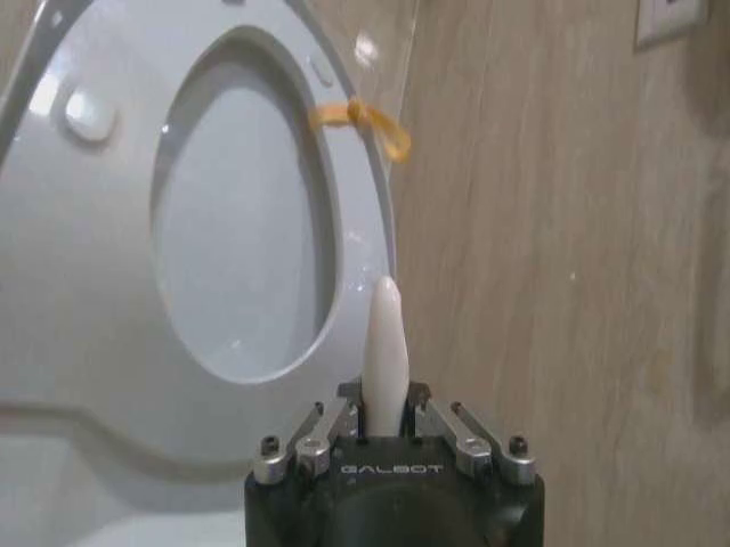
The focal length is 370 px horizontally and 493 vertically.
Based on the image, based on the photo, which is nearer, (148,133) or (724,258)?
(148,133)

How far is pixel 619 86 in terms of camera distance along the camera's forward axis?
0.63m

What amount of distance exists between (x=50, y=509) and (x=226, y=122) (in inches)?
12.31

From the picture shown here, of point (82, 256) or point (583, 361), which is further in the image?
point (583, 361)

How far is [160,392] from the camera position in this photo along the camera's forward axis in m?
0.29

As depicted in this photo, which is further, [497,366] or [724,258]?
[497,366]

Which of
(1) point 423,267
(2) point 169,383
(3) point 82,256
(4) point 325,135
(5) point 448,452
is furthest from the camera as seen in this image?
(1) point 423,267

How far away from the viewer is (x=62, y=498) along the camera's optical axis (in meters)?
0.27

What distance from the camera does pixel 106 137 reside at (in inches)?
10.98

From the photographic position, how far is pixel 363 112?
20.08 inches

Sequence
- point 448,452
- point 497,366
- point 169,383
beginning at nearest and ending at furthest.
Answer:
point 448,452
point 169,383
point 497,366

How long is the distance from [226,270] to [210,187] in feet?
0.23

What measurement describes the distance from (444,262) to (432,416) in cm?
67.8

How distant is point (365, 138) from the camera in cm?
52.4

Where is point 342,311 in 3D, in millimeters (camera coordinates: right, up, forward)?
(-26, -27, 413)

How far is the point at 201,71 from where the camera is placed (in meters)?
0.40

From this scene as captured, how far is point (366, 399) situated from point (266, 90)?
1.278 ft

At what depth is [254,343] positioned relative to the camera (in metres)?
0.41

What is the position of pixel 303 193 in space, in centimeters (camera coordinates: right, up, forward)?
(-8.1, 8.3, 47.9)

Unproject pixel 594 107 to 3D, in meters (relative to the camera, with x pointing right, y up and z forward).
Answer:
(0.412, 0.231, 0.654)

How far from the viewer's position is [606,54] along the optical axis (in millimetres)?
656

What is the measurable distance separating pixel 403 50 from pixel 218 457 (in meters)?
0.95

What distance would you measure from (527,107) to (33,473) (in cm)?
83.5
